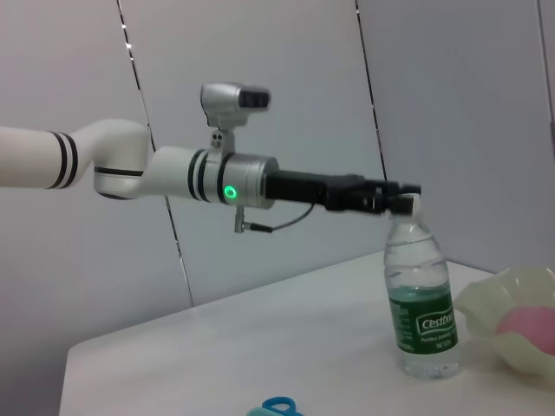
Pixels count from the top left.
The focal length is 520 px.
<question>How wide is the bottle at [417, 275] from the gripper's point of view?</question>
<answer>58mm.</answer>
<question>How long is the bottle at [417, 275] in actual size?</question>
<answer>156mm.</answer>
